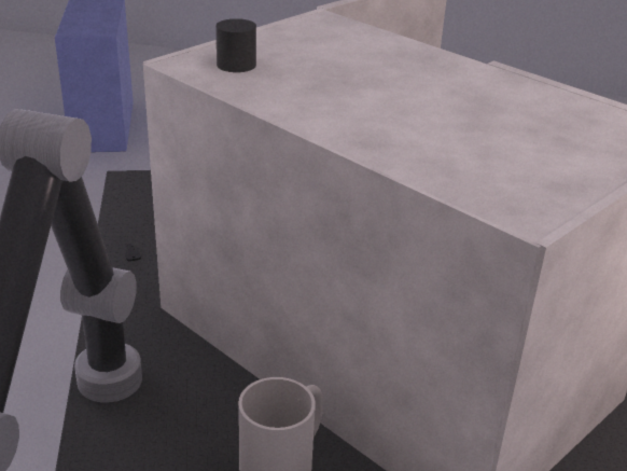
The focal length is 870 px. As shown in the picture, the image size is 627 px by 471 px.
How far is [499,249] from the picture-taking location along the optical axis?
2.234 feet

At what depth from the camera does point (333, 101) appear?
867 mm

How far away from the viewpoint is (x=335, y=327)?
0.863 meters

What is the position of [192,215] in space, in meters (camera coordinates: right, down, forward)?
(-0.136, -0.023, 0.975)

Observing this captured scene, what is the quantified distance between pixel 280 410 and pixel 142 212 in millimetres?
544

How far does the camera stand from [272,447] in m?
0.787

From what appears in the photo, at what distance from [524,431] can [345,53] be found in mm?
451

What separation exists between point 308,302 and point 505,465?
0.244m

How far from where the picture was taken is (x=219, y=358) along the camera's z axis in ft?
3.375

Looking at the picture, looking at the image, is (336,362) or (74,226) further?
(336,362)

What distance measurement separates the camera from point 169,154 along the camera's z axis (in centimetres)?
96.2

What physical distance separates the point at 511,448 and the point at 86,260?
438 millimetres

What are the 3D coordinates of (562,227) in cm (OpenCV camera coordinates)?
(19.1, -0.6, 67.8)

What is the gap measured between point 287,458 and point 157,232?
362 millimetres

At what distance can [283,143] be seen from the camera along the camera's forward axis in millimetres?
817

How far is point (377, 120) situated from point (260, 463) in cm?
34.1

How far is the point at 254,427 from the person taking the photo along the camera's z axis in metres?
0.781

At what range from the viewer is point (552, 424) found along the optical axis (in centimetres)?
84.2

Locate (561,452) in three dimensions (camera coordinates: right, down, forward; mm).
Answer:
(256, 224, 906)
